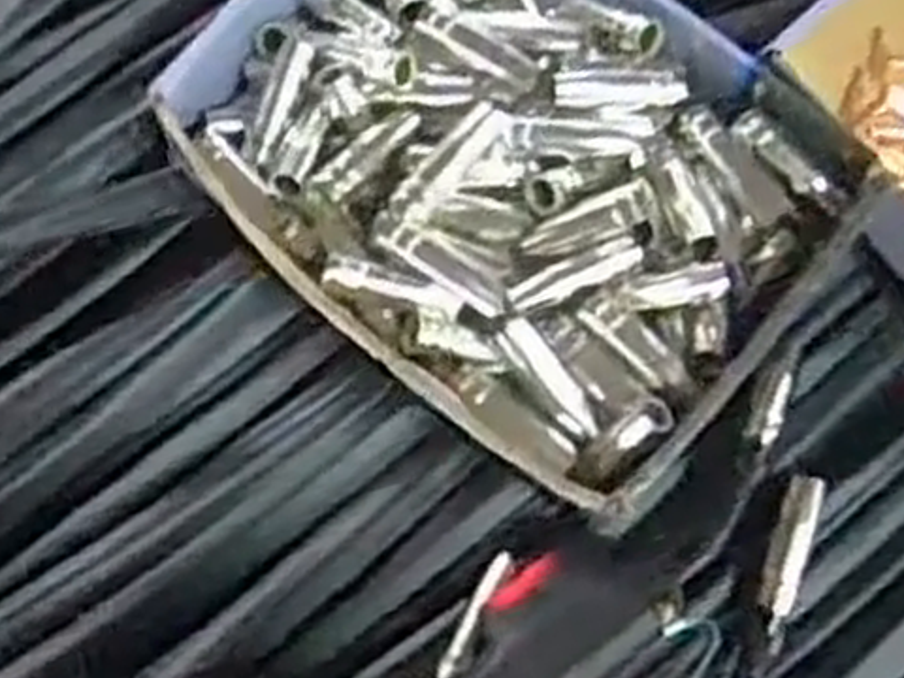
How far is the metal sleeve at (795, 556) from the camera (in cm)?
54.9
